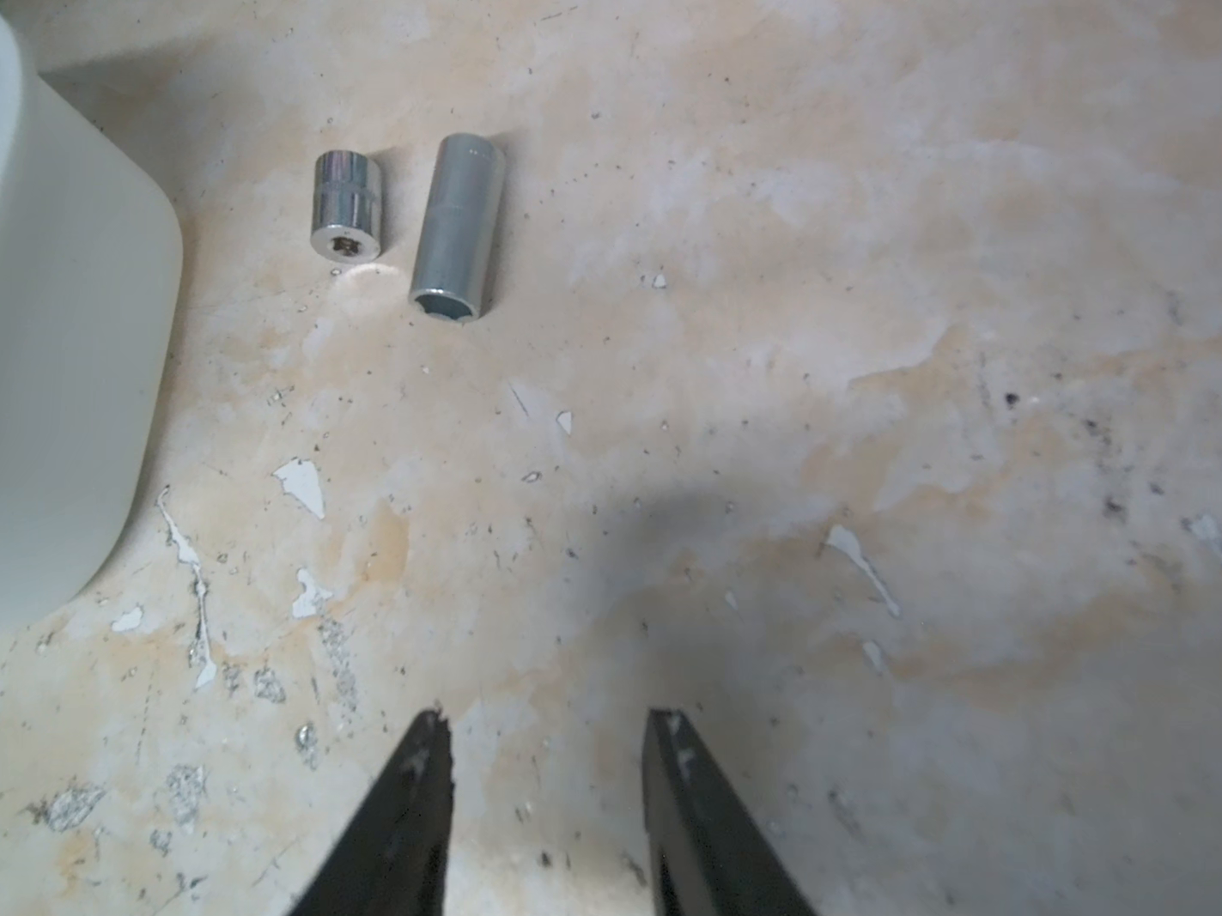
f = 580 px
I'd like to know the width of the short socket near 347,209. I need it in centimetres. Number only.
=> 1.9
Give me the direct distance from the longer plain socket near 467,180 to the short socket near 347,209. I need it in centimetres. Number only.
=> 3.7
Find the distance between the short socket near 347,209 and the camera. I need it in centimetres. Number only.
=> 16.6
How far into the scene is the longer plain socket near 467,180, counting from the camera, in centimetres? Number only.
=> 15.7
